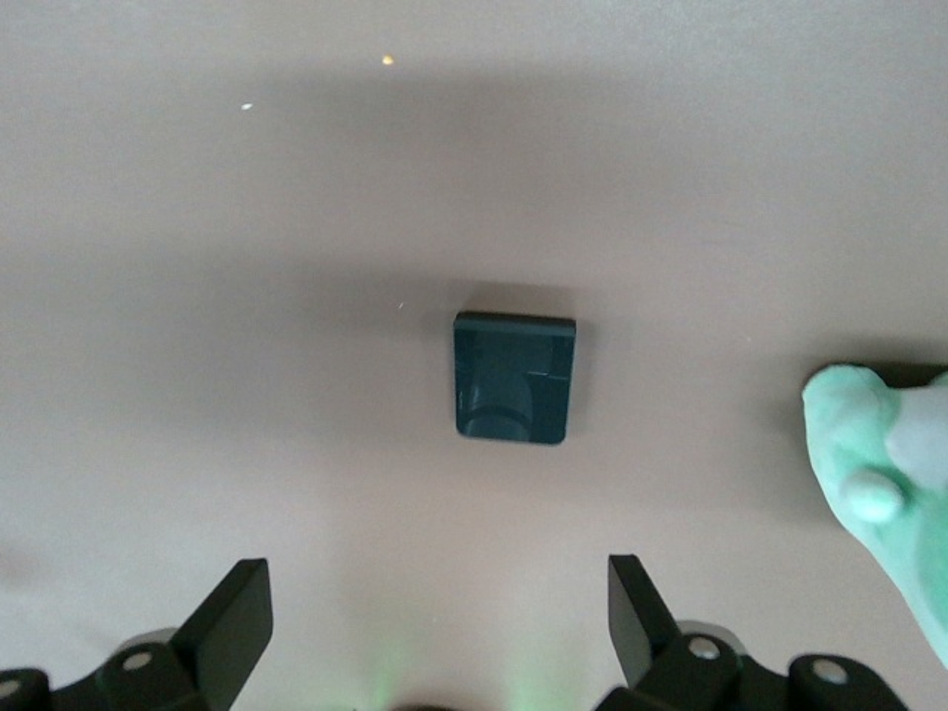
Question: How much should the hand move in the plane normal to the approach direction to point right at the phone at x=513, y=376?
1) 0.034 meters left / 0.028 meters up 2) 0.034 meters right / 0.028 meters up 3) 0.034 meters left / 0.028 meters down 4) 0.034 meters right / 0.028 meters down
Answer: 2

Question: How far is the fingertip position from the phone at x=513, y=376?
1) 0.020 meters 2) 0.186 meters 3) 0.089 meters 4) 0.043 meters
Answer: 2

